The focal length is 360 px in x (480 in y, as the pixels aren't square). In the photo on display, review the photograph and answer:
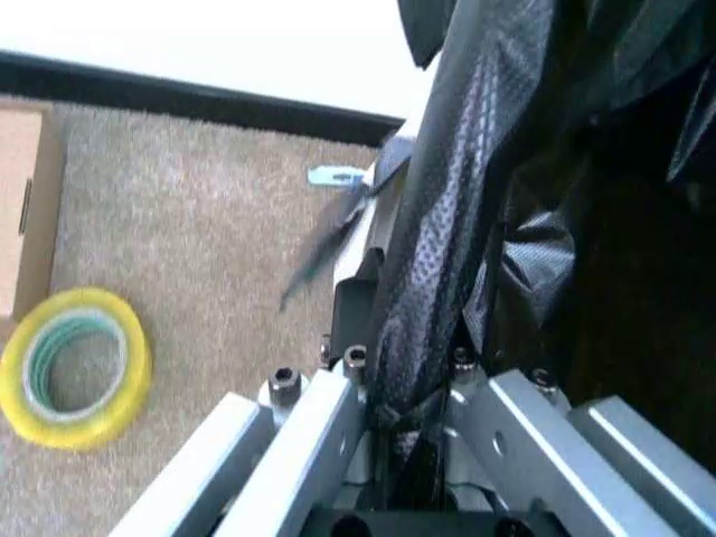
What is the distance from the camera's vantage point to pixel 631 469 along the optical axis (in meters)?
0.072

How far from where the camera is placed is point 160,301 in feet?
1.474

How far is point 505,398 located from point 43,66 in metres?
0.595

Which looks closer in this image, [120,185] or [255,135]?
[120,185]

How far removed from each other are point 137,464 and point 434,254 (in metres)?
0.428

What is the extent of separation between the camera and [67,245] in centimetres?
43.6

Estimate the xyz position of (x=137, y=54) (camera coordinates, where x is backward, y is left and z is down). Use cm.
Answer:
(-44.9, 27.3, -20.2)

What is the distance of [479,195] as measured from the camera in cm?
8.6

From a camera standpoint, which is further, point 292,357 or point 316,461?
point 292,357

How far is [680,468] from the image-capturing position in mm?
69

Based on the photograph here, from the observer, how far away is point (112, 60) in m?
0.453

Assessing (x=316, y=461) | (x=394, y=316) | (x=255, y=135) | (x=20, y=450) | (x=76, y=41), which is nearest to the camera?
(x=316, y=461)

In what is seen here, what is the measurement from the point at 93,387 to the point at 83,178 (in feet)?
0.680

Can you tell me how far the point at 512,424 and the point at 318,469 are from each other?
0.138 feet

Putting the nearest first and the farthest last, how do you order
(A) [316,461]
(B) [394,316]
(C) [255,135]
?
(A) [316,461] → (B) [394,316] → (C) [255,135]

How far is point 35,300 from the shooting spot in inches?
15.27

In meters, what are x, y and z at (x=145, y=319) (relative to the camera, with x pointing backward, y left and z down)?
(-0.438, 0.254, 0.045)

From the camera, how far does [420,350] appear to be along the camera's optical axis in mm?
91

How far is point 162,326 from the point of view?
441 millimetres

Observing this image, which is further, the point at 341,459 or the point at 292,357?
the point at 292,357

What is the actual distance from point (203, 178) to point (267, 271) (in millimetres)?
138

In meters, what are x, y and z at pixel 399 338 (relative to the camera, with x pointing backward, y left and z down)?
(-0.093, -0.012, 0.013)

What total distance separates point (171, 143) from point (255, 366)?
0.890ft
